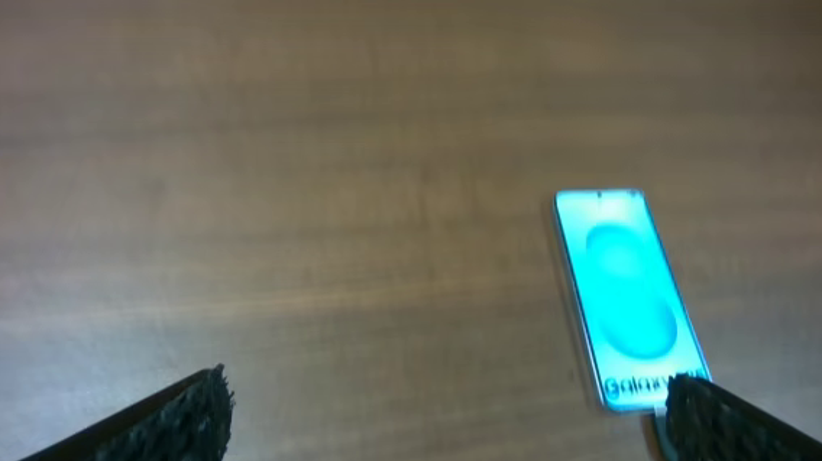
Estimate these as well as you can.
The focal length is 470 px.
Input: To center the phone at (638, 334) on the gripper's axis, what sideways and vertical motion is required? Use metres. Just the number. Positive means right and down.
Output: [0.111, 0.109]
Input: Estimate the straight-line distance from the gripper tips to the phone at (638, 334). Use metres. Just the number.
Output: 0.222
